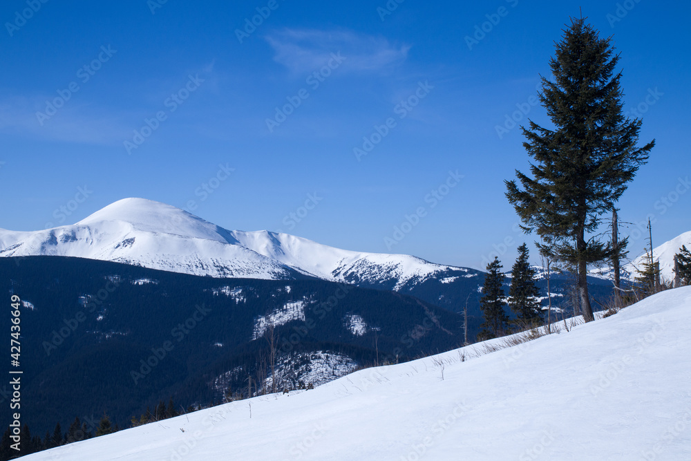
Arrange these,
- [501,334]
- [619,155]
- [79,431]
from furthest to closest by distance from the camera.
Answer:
[79,431], [501,334], [619,155]

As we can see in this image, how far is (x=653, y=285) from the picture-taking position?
13664 mm

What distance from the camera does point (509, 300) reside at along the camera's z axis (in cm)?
3641

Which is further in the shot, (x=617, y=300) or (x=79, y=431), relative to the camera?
(x=79, y=431)

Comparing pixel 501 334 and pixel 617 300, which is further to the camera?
pixel 501 334

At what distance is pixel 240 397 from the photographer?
1466 centimetres

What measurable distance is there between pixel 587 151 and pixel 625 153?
3.41 ft

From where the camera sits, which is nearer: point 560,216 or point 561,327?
point 561,327

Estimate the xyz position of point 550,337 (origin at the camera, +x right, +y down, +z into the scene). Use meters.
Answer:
(4.14, 2.17, 8.44)

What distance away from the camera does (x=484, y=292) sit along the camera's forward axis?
127ft

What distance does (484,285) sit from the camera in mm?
38344

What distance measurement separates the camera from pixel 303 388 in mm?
12938

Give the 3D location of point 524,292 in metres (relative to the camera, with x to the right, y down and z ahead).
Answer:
(15.36, 5.33, 35.75)

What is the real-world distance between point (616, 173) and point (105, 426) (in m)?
55.1

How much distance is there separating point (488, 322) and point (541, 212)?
25353mm

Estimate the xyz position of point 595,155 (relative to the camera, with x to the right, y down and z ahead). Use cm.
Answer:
(821, -247, 1371)

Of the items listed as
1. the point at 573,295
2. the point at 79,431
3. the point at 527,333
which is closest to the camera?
the point at 527,333

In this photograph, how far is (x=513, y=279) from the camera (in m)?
36.8

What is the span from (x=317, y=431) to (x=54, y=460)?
21.3 feet

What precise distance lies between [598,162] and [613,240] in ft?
21.0

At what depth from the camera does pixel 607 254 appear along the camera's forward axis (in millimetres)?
13555

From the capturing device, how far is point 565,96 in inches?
551

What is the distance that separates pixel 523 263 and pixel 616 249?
79.6ft
